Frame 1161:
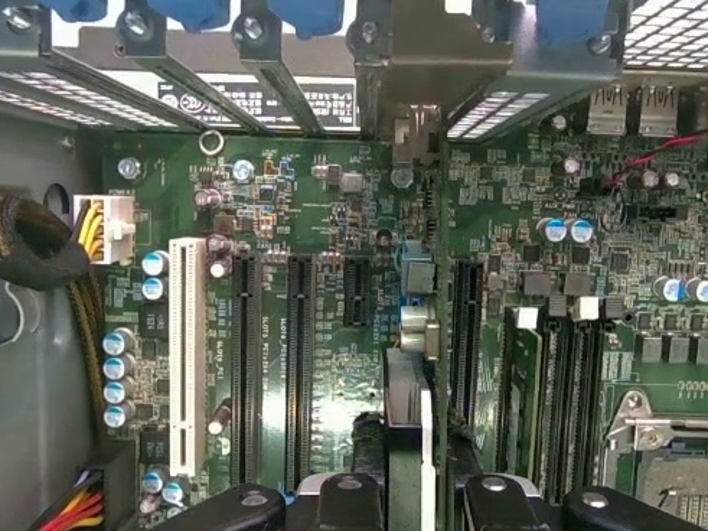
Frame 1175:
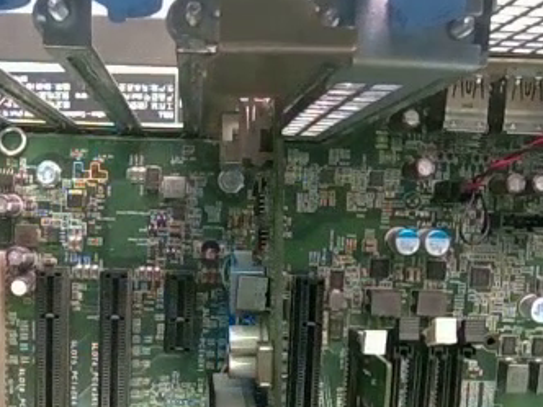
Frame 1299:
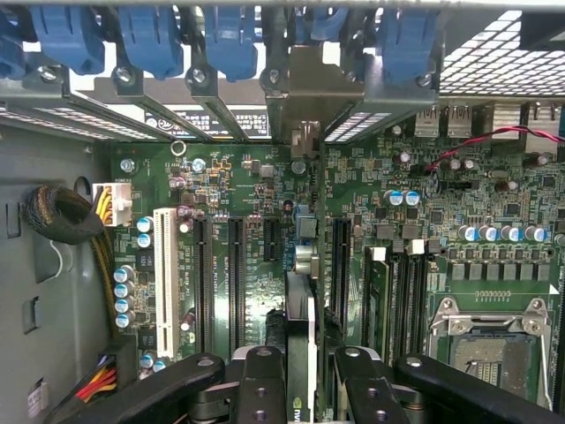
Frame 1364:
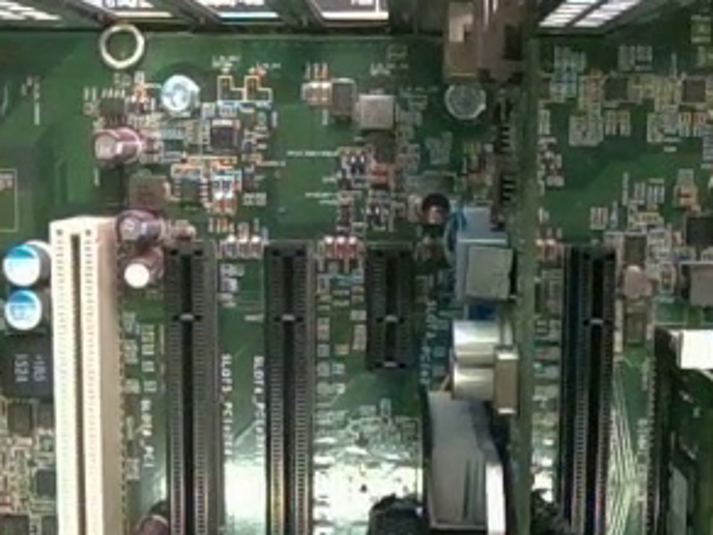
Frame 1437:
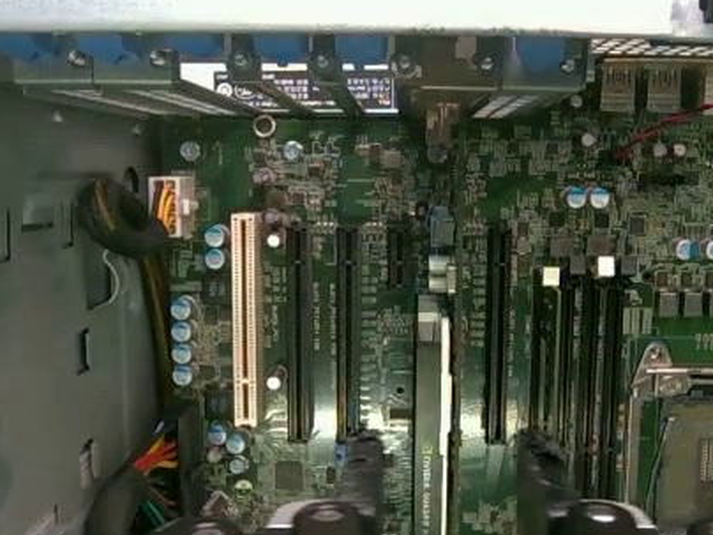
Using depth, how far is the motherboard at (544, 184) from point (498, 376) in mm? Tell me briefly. Straight line: 82 millimetres.
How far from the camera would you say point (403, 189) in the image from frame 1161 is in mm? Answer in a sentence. Its depth is about 209 millimetres.
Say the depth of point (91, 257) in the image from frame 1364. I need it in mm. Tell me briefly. Estimated at 190 millimetres.
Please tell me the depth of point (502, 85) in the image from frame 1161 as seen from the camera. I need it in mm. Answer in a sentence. It's roughly 109 millimetres from the lens.
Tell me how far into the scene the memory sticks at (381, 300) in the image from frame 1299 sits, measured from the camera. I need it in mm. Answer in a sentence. The depth is 197 millimetres.
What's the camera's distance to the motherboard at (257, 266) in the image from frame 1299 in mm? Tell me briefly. About 209 millimetres from the camera.
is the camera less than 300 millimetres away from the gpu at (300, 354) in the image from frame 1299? Yep
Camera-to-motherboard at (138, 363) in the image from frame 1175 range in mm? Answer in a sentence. The camera is 204 millimetres from the motherboard at (138, 363) in the image from frame 1175.
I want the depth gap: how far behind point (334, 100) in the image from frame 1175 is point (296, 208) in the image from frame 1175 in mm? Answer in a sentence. Point (296, 208) in the image from frame 1175 is 74 millimetres farther back.
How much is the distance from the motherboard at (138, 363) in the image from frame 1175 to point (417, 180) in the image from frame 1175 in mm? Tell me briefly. Looks like 108 millimetres.
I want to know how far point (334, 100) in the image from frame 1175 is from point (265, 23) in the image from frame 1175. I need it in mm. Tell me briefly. Roughly 39 millimetres.
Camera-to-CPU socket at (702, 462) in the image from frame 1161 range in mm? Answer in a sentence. I'd estimate 214 millimetres.
